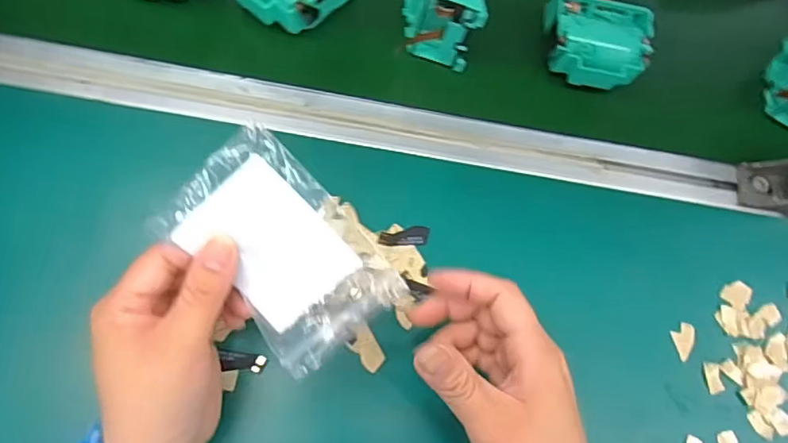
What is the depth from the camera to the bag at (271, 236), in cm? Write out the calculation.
Edges: (201, 168), (356, 334)
Physical span across the view ≈ 11.7 cm
Span in the image = √((356 - 201)² + (334 - 168)²) = 227 px
Focal length ≈ 560 px
Distance = focal length · physical span / span in the image = 560 · 11.7 / 227 = 28.9 cm
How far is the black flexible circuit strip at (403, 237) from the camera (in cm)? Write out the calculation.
Edges: (378, 236), (428, 235)
Physical span across the view ≈ 3.5 cm
Span in the image = √((428 - 378)² + (236 - 235)²) = 50 px
Distance = focal length · physical span / span in the image = 560 · 3.5 / 50 = 39.2 cm
